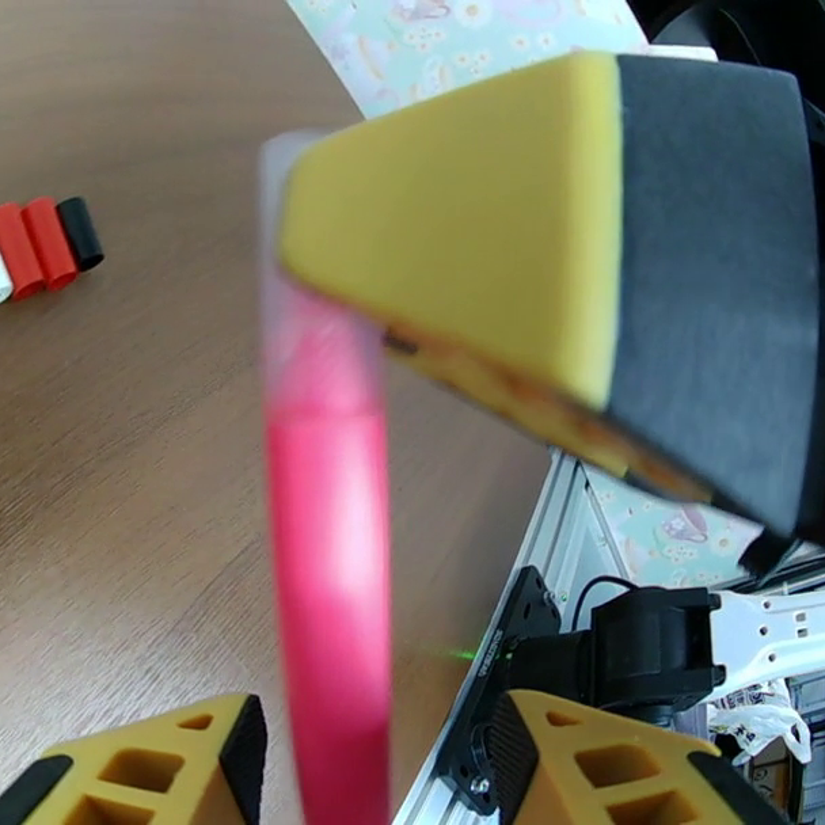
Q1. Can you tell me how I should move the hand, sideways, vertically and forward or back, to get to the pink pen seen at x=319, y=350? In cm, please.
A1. 1.0 cm to the left, 6.2 cm up, 0.4 cm forward

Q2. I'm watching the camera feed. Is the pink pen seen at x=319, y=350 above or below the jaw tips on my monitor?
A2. above

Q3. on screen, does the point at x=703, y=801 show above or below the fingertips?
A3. below

